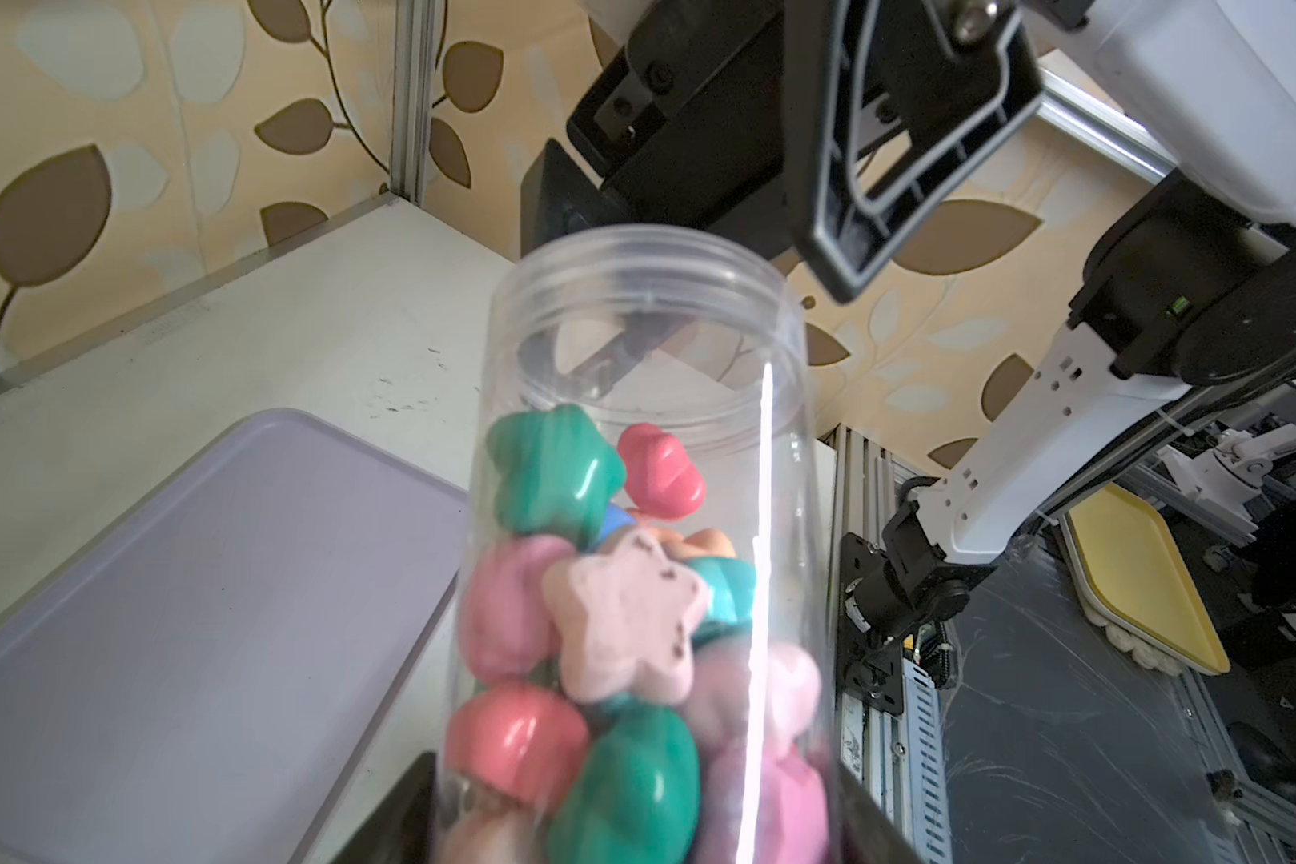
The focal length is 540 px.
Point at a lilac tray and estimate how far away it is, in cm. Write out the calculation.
Position in the image: (138, 742)
Edge pixels: (48, 581), (361, 756)
Apparent span = √((361 - 48)² + (756 - 581)²) = 359 px
True span ≈ 22.1 cm
Depth = focal length · true span / apparent span = 540 · 22.1 / 359 = 33.2 cm
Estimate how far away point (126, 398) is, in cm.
43.5
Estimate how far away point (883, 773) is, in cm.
47.8
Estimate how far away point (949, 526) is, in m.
0.453
